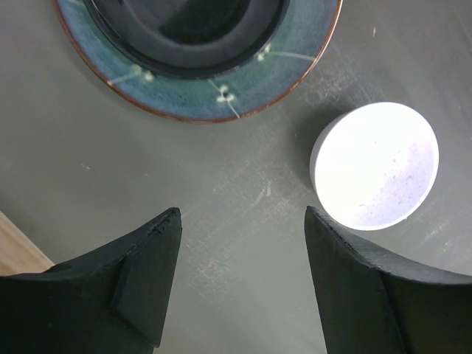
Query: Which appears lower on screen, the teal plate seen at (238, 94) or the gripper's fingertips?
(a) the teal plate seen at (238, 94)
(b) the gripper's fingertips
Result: b
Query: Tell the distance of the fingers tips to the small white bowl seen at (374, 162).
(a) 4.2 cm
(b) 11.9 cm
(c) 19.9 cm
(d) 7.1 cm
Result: c
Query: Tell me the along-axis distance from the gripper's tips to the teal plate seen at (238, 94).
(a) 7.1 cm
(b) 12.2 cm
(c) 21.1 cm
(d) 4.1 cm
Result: b
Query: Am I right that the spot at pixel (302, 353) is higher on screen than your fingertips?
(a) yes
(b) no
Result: b
